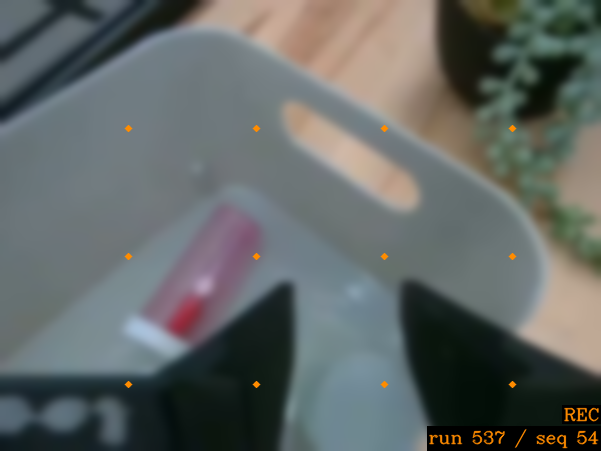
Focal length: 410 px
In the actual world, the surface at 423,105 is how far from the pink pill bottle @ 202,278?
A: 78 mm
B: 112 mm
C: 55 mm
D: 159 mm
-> D
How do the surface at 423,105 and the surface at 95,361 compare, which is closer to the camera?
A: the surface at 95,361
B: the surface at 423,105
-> A
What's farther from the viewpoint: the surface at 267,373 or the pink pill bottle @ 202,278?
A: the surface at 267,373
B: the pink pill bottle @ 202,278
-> B
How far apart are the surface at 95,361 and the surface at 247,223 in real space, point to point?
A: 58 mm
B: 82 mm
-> B
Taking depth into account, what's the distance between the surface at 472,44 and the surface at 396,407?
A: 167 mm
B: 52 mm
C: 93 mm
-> A
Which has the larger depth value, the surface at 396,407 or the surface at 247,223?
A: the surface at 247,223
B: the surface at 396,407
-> A
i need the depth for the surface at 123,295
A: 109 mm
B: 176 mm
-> B
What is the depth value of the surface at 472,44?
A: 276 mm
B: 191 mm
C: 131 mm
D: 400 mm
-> B
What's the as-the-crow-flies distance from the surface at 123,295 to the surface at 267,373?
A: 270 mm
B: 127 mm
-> B
